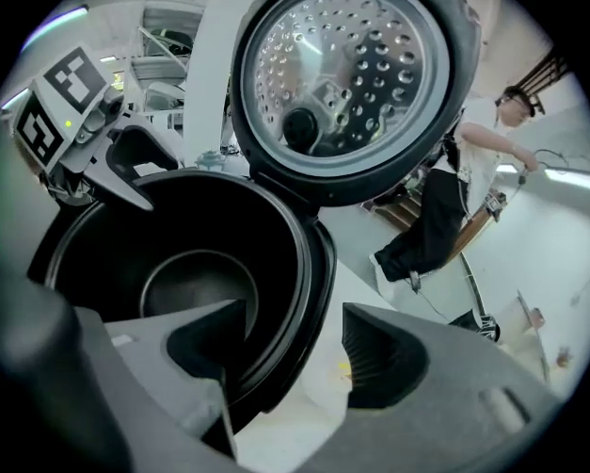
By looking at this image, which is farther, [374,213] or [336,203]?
[374,213]

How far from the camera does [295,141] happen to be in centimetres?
14.4

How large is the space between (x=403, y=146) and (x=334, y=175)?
66mm

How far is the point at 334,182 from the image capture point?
0.429 ft

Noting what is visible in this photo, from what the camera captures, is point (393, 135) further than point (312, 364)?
No

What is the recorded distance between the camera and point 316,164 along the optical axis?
0.461 ft

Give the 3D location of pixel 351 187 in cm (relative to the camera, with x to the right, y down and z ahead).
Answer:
(5.2, -4.5, 12.2)

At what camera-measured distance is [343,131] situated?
0.110m

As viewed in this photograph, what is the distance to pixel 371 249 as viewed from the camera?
1438 millimetres

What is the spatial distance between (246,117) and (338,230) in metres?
1.475

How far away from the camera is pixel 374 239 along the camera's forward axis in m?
1.563

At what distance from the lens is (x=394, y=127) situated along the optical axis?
3.16 inches

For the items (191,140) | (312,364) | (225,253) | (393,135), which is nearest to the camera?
(393,135)

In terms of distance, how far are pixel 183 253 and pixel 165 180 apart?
0.304ft

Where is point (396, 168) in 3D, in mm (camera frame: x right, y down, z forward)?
(79, -52, 90)

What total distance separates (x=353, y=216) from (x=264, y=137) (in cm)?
181.9

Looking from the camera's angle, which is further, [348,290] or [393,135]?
[348,290]

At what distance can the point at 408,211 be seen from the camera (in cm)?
193.5

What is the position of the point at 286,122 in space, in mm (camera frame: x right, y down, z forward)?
(-9, -131, 138)

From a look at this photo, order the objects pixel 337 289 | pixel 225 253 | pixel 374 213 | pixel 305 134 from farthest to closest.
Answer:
pixel 374 213 → pixel 337 289 → pixel 225 253 → pixel 305 134

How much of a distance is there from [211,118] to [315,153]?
1123mm

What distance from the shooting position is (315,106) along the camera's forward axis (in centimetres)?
11.1

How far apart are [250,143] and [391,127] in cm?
16.9
